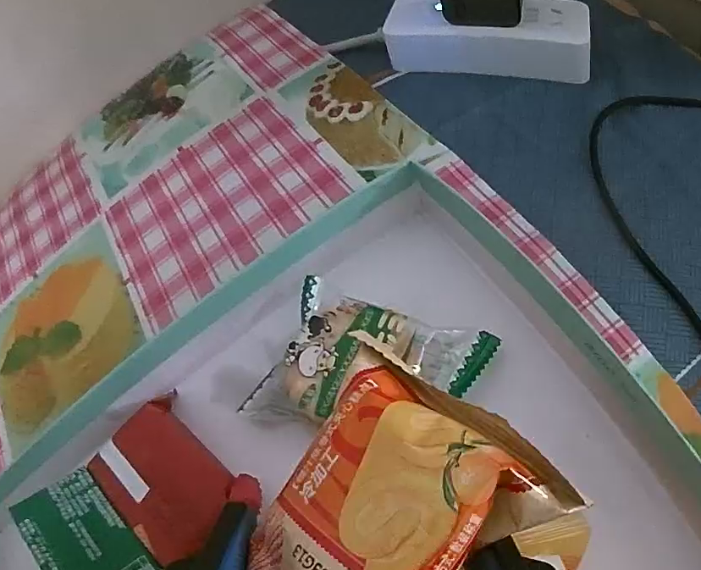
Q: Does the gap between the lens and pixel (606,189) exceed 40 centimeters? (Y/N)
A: N
